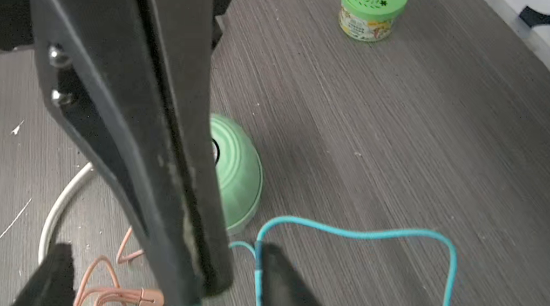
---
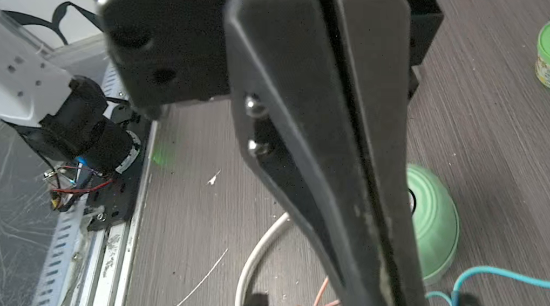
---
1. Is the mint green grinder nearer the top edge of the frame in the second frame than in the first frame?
No.
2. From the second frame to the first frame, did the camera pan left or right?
Right.
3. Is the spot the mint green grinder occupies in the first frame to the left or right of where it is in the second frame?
Left.
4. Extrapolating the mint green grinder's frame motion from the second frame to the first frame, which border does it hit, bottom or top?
Top.
